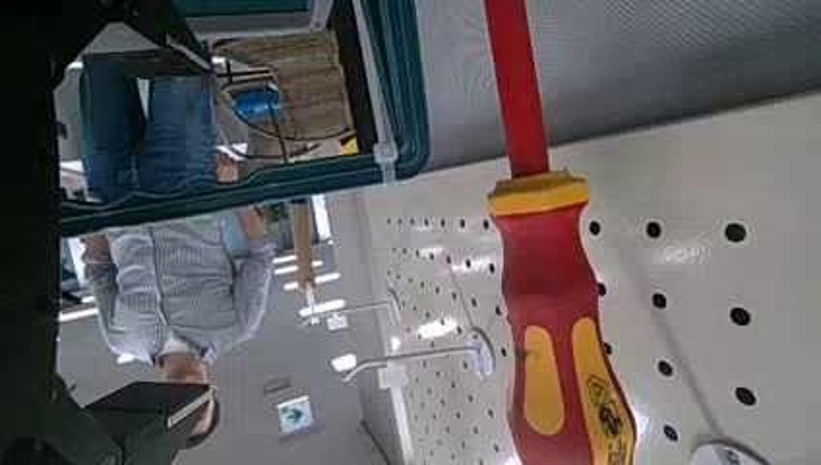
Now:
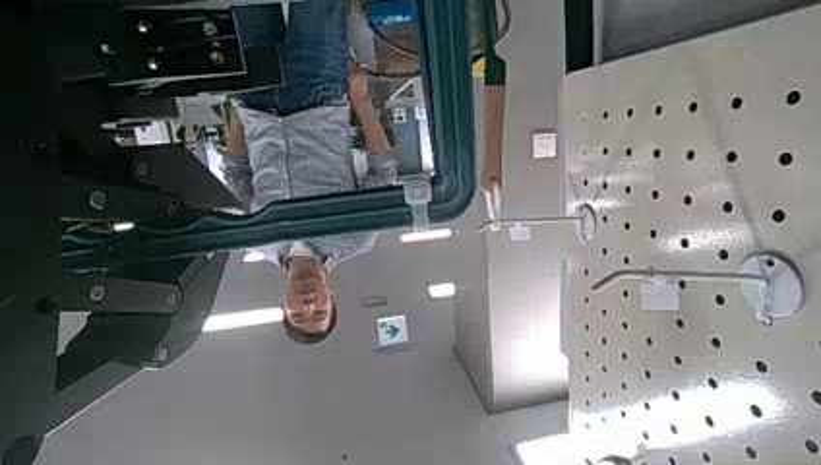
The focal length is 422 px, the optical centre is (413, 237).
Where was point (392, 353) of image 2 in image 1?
[298, 439]
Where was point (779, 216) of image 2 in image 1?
[474, 302]
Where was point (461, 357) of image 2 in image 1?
[369, 427]
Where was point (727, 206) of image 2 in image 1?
[453, 295]
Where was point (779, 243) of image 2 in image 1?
[478, 322]
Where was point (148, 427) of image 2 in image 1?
out of view
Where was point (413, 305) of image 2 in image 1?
[318, 382]
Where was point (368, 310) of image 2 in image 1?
[270, 397]
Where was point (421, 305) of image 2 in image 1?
[326, 381]
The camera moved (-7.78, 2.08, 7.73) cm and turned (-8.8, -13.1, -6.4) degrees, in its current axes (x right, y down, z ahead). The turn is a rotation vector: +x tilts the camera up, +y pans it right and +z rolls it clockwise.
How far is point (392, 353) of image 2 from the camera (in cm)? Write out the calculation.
In image 1: (298, 439)
Lens distortion: small
Corrected for the turn = (298, 439) rotated by (8.8, 13.1, 6.4) degrees = (384, 351)
Disparity in x = 384 − 392 = -8 px, too small to triangulate
Depth ≈ 334.1 cm
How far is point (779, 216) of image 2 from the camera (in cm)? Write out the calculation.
In image 1: (474, 302)
Lens distortion: small
Corrected for the turn = (474, 302) rotated by (8.8, 13.1, 6.4) degrees = (572, 251)
Disparity in x = 572 − 779 = -207 px
Pixels from centre = 572 − 413 = 159 px
Depth = (focal length × move right − pixels from centre × move ahead) / disparity = (422 × (-7.78) − 159 × 7.73) / (-207) = (-3283.16 − 1229.07) / (-207) = -4512.23 / (-207) = 21.8 cm
